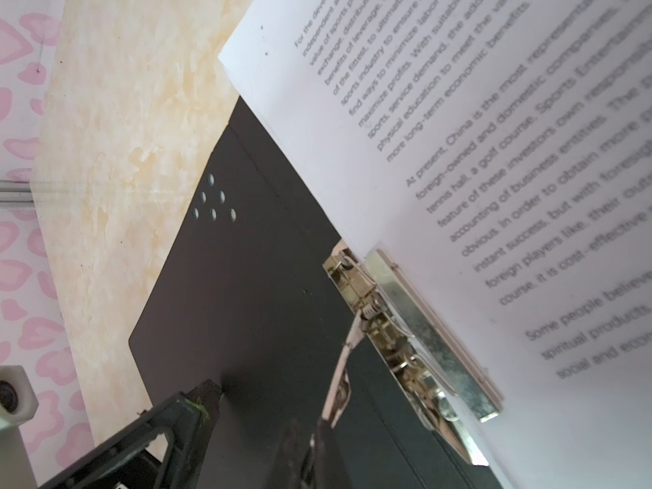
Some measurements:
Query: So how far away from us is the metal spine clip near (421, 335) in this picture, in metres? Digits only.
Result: 0.131
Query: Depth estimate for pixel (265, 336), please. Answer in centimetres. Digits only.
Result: 19.0
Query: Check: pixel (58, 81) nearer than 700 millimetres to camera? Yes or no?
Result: Yes
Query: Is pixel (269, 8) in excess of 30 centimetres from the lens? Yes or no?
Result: No
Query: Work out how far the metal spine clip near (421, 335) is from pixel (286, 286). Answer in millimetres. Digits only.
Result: 76
